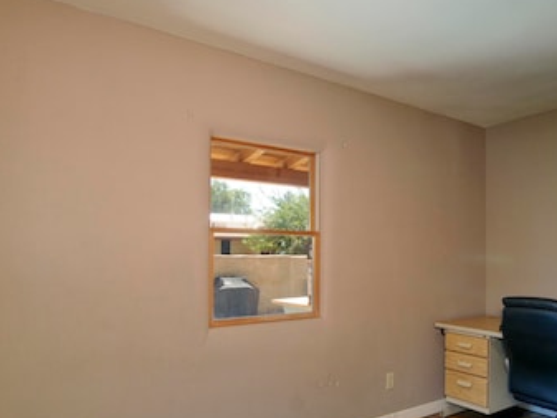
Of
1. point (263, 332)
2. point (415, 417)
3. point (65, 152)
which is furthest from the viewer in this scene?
point (415, 417)

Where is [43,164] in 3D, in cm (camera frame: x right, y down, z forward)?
(-110, -21, 249)

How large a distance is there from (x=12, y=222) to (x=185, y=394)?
1.25m

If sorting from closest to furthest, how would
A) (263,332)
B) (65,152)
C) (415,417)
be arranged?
(65,152) → (263,332) → (415,417)

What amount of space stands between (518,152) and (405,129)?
1.13 metres

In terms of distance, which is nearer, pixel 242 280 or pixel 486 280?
pixel 242 280

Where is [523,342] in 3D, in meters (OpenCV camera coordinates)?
(1.57, 0.86, 2.75)

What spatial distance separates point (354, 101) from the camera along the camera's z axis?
3483 mm

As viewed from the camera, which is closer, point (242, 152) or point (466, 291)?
point (242, 152)

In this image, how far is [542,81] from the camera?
3080mm

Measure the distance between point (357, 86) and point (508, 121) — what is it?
1.61 meters

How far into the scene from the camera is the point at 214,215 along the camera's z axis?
294cm

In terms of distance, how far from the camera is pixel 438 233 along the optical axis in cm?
385

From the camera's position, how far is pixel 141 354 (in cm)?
263

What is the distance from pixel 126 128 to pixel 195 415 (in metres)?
1.64

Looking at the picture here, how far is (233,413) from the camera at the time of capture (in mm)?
2844

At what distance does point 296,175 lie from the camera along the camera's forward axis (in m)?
3.28

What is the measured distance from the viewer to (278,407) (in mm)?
2986

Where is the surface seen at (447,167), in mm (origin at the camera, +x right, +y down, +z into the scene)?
(1491, -363, 3961)

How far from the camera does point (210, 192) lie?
291 centimetres

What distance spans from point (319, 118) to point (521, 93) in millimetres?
1542

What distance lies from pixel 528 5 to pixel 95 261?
2499mm

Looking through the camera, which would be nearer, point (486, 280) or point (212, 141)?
point (212, 141)
